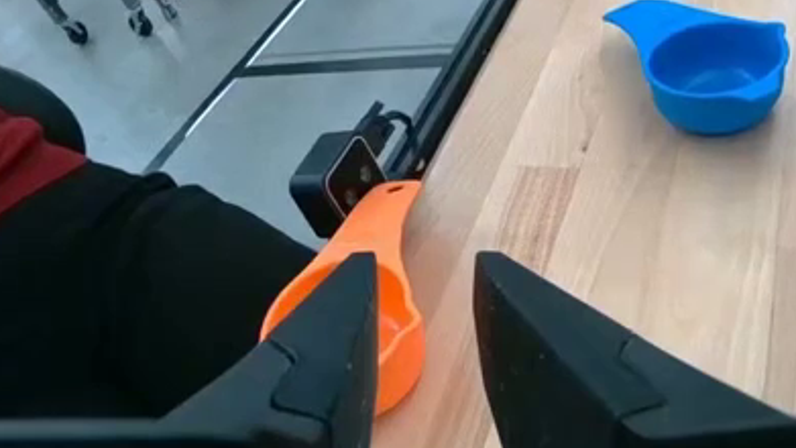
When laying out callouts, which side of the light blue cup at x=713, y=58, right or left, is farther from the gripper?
Right.
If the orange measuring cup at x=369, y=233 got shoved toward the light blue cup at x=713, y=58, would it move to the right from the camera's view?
Yes.
